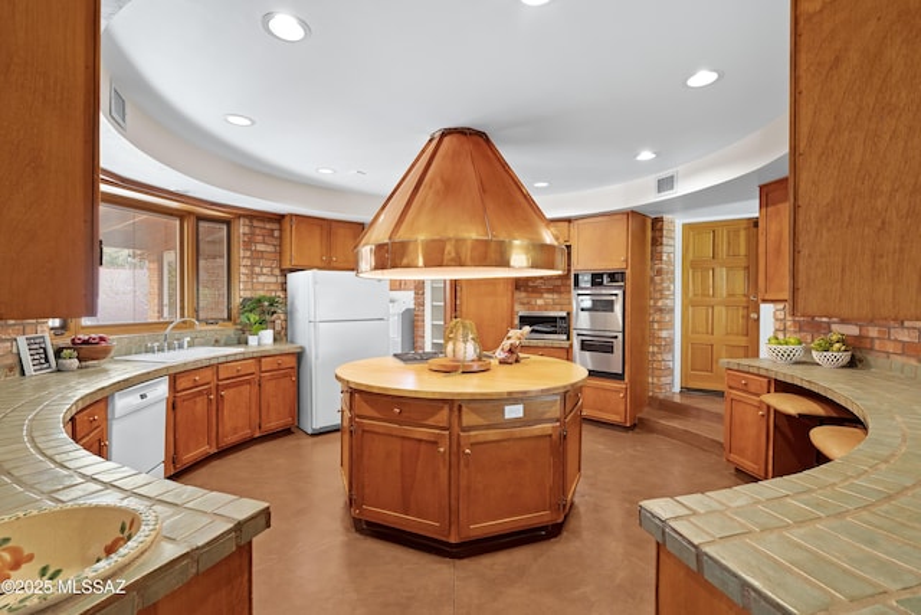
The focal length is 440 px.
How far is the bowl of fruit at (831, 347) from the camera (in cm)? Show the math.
Edges: (810, 349), (851, 349)
Actual span ≈ 26.6 cm
Apparent span = 851 - 810 = 41 px
Depth = focal length * actual span / apparent span = 440 * 26.6 / 41 = 285.5 cm
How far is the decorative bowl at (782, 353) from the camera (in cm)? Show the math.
Edges: (765, 350), (804, 351)
Actual span ≈ 27.8 cm
Apparent span = sqrt((804 - 765)^2 + (351 - 350)^2) = 39 px
Depth = focal length * actual span / apparent span = 440 * 27.8 / 39 = 313.6 cm
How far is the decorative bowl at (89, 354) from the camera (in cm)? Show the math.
Edges: (70, 349), (114, 346)
Actual span ≈ 29.0 cm
Apparent span = sqrt((114 - 70)^2 + (349 - 346)^2) = 44 px
Depth = focal length * actual span / apparent span = 440 * 29.0 / 44 = 290.0 cm
